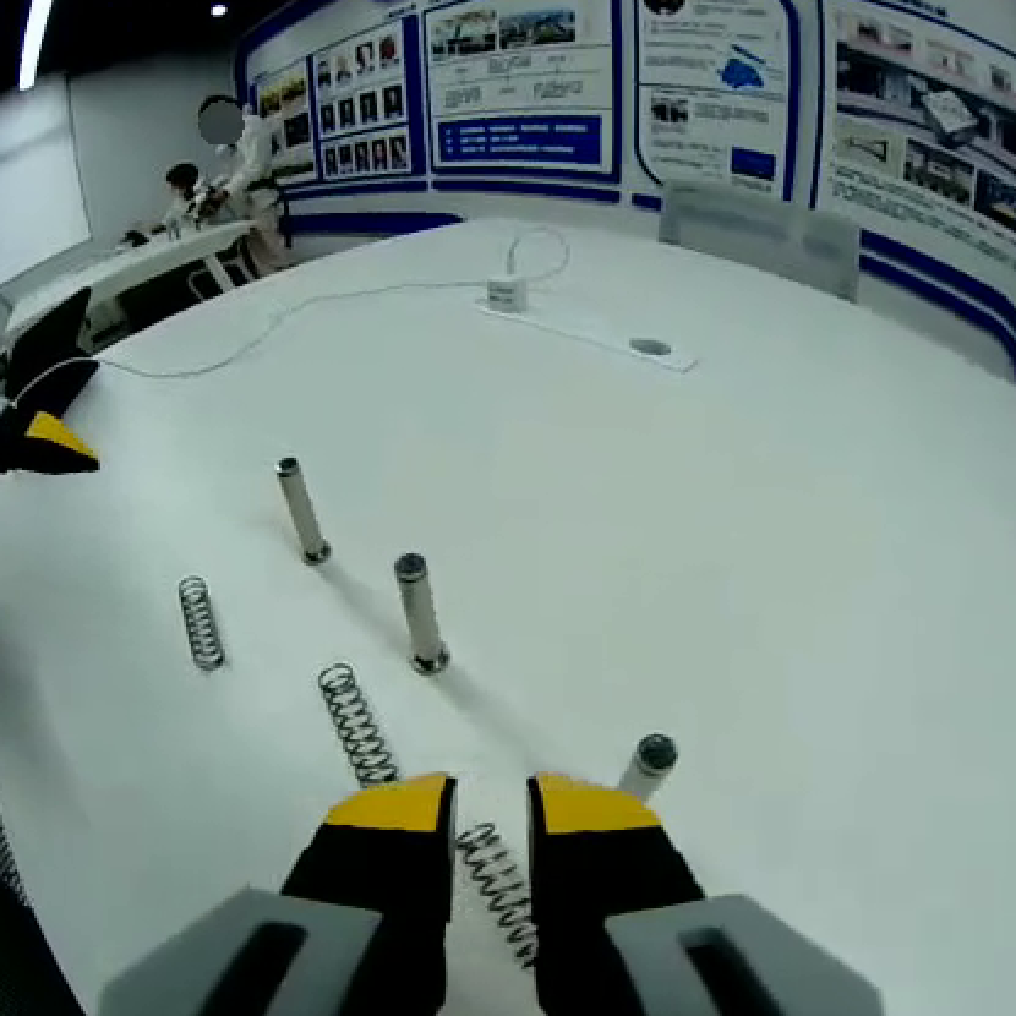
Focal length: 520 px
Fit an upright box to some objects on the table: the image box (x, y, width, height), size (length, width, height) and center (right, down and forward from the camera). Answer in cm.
- metal pin: [394, 553, 56, 123], [1.3, 0.9, 5.8], [-3.2, 4.3, 19.0] cm

